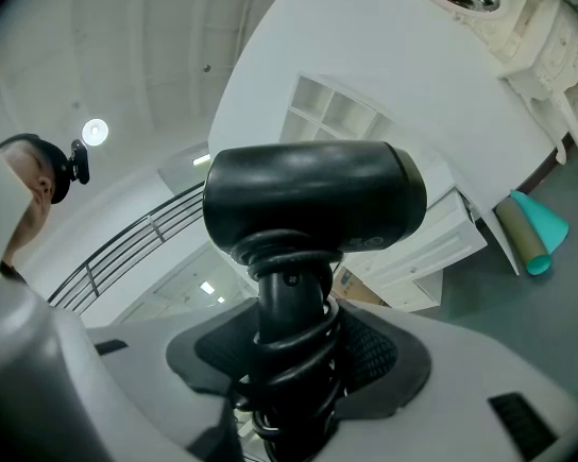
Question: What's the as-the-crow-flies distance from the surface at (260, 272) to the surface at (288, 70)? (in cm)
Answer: 175.2

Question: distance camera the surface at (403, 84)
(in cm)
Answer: 66.1

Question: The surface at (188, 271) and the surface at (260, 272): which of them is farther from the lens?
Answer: surface at (188, 271)

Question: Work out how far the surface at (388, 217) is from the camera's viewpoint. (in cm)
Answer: 8.0

